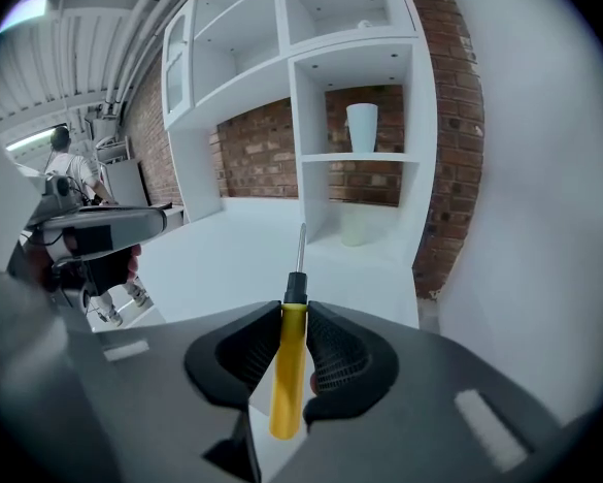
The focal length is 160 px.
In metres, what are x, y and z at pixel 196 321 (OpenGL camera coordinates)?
(-0.056, -0.044, -0.070)

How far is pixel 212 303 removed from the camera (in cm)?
32.9

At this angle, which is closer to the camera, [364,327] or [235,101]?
[364,327]

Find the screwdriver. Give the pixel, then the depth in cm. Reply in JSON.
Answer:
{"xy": [288, 368], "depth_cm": 10.3}

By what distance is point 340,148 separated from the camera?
0.560 metres

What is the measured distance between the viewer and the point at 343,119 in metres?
0.496

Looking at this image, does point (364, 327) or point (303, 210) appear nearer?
point (364, 327)

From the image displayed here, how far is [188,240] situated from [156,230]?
638mm

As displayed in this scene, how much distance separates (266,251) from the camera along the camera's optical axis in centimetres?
49.7

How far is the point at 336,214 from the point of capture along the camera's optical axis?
61.8 cm

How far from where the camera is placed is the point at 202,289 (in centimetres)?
37.2

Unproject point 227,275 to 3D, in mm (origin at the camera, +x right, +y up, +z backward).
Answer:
(-211, -98, -418)

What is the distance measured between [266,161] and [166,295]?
0.719 metres

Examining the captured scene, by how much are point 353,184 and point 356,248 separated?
0.323 m

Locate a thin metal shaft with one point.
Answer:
(301, 245)

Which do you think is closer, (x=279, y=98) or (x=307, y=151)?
(x=307, y=151)

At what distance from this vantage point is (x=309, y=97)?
317mm

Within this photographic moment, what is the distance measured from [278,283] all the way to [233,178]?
81.7 centimetres

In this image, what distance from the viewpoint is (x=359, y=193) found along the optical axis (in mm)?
620
